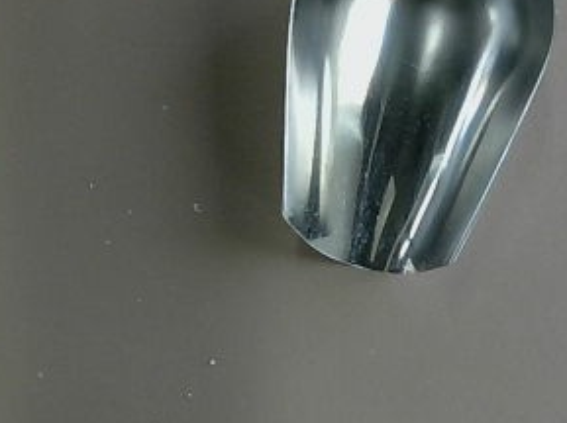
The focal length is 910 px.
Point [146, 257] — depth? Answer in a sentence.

The distance from the camera to point [146, 257] comes out to 14.8 in.

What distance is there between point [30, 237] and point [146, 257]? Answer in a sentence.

In the real scene, point [30, 237] and point [146, 257] are separated by 1.9 in, point to point.

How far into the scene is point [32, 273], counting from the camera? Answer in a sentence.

The distance from the camera to point [32, 273] is 15.1 in.

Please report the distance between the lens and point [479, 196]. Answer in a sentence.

Point [479, 196] lies at roughly 13.1 in from the camera.

